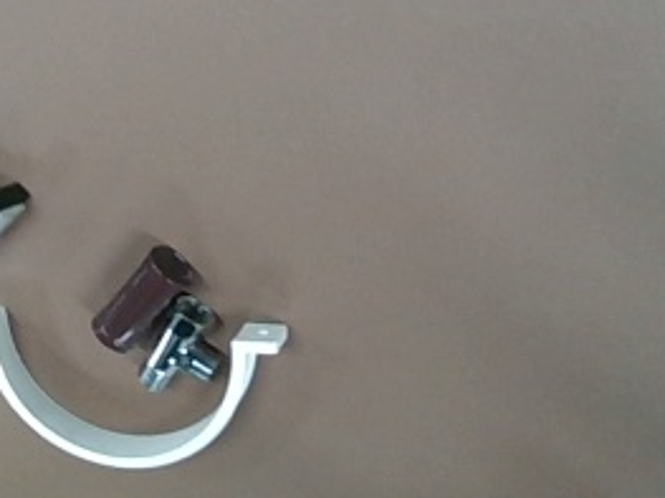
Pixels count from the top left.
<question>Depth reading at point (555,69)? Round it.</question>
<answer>around 48 centimetres</answer>
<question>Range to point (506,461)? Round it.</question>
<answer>around 57 centimetres</answer>
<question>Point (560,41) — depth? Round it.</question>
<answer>around 48 centimetres</answer>
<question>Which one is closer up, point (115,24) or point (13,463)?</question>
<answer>point (115,24)</answer>
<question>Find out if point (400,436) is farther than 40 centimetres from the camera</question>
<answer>yes</answer>
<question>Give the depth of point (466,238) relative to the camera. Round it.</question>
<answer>around 52 centimetres</answer>
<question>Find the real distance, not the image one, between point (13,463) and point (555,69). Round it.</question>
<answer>around 41 centimetres</answer>
